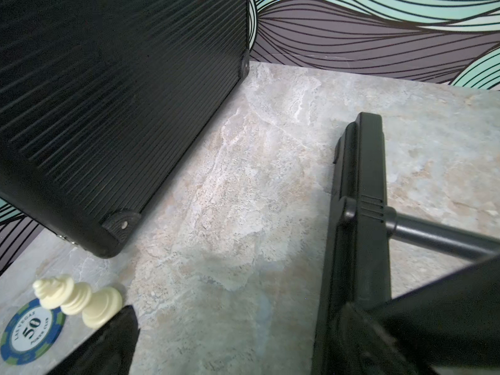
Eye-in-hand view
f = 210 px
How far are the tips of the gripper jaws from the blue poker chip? approx 17.2 centimeters
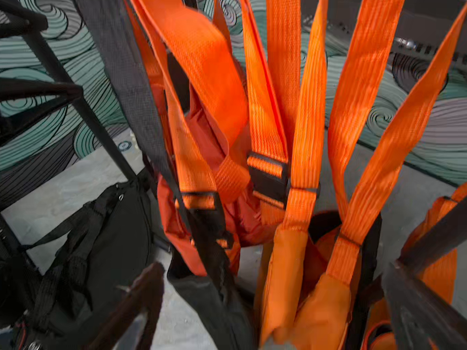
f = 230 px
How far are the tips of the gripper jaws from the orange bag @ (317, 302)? approx 18.2 centimeters
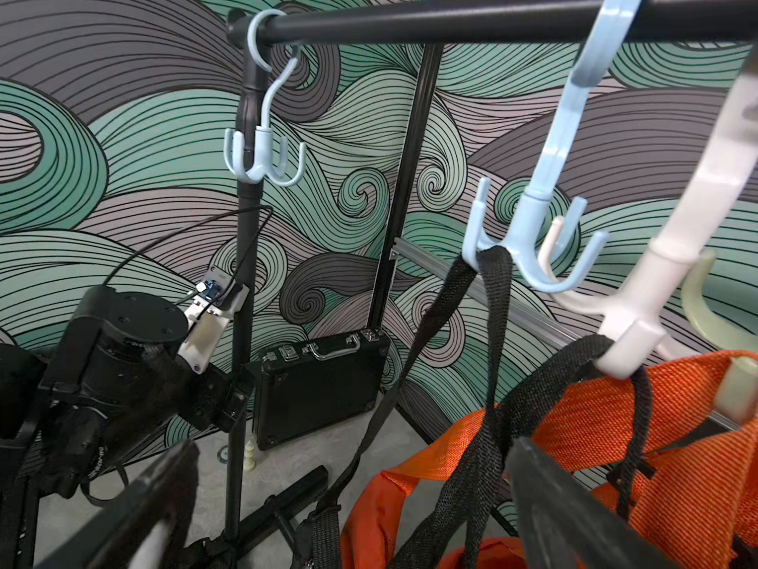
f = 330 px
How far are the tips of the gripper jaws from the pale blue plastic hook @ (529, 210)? approx 14.5 centimeters
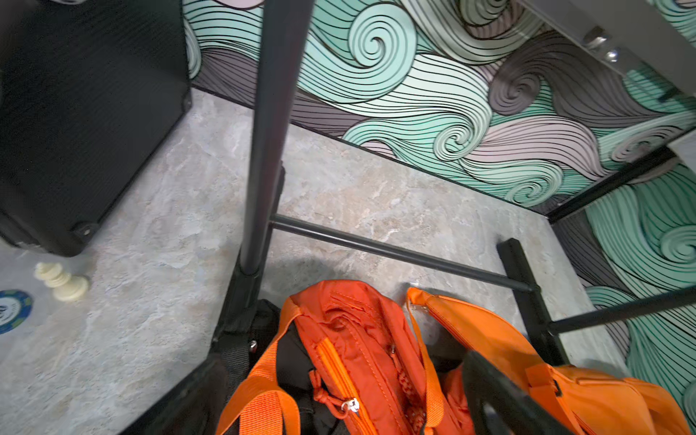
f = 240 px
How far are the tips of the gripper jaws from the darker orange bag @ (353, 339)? approx 20.3 centimeters
